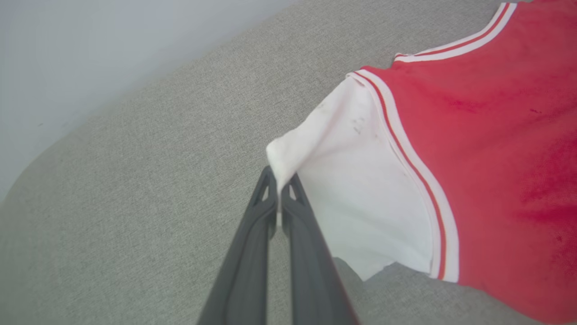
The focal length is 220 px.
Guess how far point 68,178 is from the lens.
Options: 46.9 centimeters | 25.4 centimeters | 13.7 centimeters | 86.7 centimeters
25.4 centimeters

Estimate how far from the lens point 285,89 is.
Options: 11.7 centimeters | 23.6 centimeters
23.6 centimeters

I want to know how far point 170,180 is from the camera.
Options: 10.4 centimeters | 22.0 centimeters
22.0 centimeters

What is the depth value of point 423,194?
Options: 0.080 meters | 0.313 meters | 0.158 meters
0.158 meters

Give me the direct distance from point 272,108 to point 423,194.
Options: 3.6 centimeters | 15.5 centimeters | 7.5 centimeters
15.5 centimeters

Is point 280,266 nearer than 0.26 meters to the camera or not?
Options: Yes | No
Yes

